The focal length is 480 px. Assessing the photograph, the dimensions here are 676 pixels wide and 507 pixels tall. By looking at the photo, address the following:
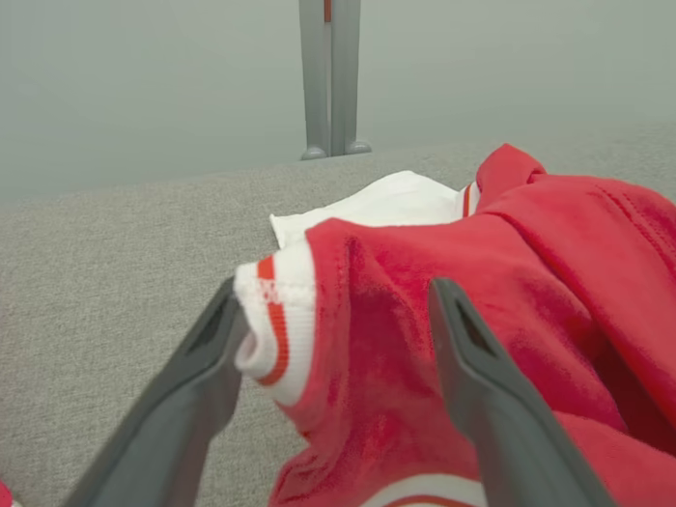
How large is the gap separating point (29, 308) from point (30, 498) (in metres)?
0.109

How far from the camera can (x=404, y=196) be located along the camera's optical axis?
0.305 m

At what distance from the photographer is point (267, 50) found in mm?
601

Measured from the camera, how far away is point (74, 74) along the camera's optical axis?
1.819ft

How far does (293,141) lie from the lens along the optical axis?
68.0 cm

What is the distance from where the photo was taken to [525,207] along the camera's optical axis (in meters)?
0.168

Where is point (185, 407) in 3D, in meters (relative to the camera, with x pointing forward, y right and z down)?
(0.072, -0.024, 0.024)

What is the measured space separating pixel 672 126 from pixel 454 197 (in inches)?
11.48

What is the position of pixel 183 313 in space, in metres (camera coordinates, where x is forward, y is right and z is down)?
(0.232, -0.077, 0.030)

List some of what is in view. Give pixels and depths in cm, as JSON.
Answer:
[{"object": "striped cuff", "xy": [273, 330], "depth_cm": 9.1}]

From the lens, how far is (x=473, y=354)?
0.083m

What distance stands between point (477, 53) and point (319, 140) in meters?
0.254

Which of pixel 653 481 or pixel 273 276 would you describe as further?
pixel 653 481

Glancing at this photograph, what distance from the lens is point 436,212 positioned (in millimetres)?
290

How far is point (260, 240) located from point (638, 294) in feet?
0.632

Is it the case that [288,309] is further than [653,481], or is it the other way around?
[653,481]

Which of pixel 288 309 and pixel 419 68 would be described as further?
pixel 419 68

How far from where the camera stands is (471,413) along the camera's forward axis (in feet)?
0.262
